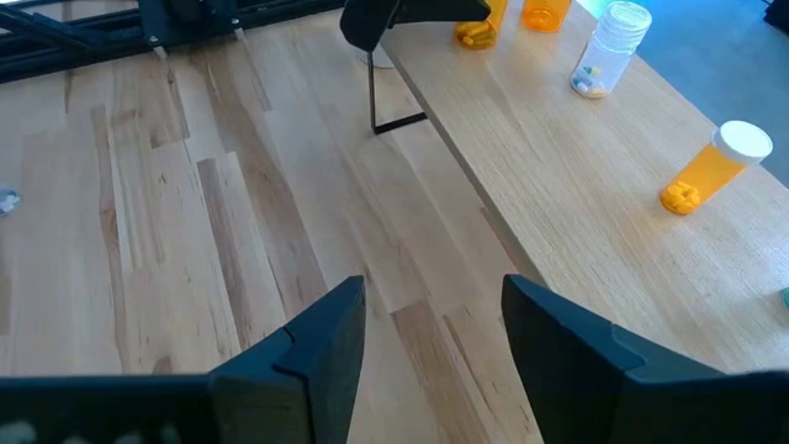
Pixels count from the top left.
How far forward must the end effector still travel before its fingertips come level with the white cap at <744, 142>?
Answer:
118 millimeters.
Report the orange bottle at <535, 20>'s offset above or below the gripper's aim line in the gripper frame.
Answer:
100 millimeters up.
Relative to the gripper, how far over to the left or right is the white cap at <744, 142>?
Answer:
173 millimeters to the right.
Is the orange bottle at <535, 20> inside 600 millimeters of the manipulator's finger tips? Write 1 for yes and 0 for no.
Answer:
1
